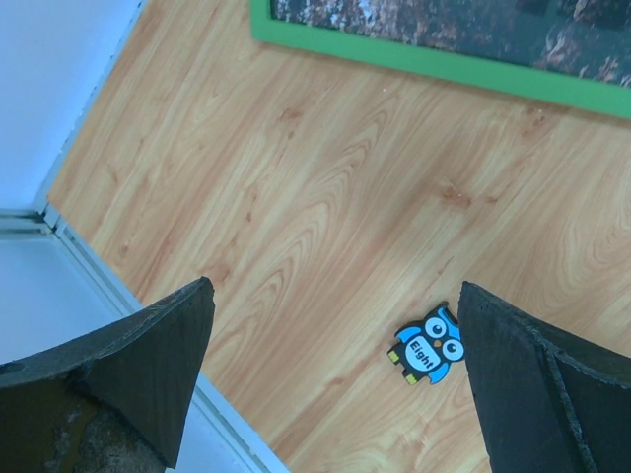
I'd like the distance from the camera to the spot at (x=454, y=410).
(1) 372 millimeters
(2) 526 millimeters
1
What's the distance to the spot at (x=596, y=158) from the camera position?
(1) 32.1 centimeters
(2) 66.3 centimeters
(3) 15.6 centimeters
1
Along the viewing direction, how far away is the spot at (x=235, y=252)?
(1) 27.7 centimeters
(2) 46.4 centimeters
2
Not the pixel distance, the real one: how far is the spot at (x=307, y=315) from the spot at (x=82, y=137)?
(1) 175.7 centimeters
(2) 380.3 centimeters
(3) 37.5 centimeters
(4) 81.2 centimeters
3
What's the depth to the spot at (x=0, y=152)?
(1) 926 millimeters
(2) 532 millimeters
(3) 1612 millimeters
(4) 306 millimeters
2
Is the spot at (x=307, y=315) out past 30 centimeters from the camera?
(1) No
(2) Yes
2
